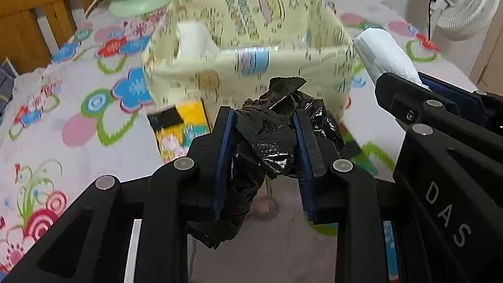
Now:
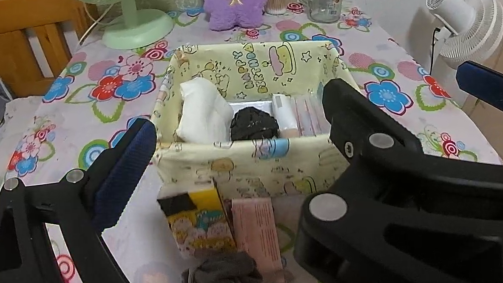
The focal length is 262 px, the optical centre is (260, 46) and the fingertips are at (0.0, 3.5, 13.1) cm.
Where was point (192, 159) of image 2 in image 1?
[181, 72]
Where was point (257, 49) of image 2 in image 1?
out of view
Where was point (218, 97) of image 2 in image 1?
[212, 39]
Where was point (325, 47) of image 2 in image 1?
out of view
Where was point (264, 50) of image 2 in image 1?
out of view
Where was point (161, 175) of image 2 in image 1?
[153, 97]
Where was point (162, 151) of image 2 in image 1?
[154, 65]
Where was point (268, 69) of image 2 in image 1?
[258, 16]
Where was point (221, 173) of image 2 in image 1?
[208, 93]
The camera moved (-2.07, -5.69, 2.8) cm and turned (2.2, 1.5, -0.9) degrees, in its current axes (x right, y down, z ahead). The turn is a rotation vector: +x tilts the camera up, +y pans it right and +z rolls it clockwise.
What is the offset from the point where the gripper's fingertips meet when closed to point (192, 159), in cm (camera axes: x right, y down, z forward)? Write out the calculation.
Same point in image 1: (181, 72)
Lens distortion: too large to triangulate
Depth ≈ 18.2 cm
Right of the camera ≈ -5.2 cm
Down from the camera ≈ 8.6 cm
Offset = (right, down, depth) - fingertips = (-5.2, 8.6, 18.2) - (0.0, 3.5, 13.1) = (-5.2, 5.1, 5.1) cm
Would the fingertips close on that exact spot? no
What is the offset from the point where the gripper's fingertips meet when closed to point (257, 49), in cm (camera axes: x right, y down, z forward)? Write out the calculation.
Same point in image 1: out of view, so can't triangulate
Depth ≈ 31.7 cm
Right of the camera = (x - centre x) * depth / focal length = (257 - 260) * 31.7 / 262 = -0.4 cm
Down from the camera = (y - centre y) * depth / focal length = (49 - 46) * 31.7 / 262 = 0.4 cm
Offset = (right, down, depth) - fingertips = (-0.4, 0.4, 31.7) - (0.0, 3.5, 13.1) = (-0.4, -3.1, 18.6) cm
Would the fingertips close on that exact spot? no
